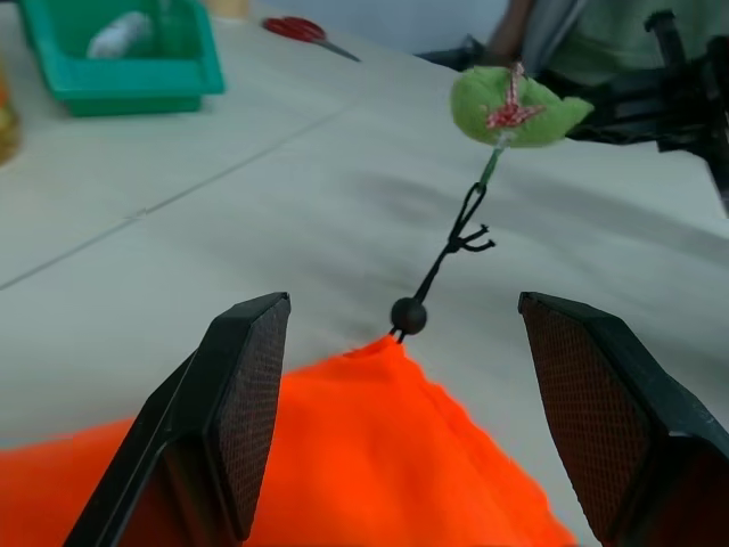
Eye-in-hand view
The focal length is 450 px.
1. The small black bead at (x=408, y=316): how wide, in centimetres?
around 1.5 centimetres
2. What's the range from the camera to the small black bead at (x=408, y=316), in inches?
around 7.4 inches
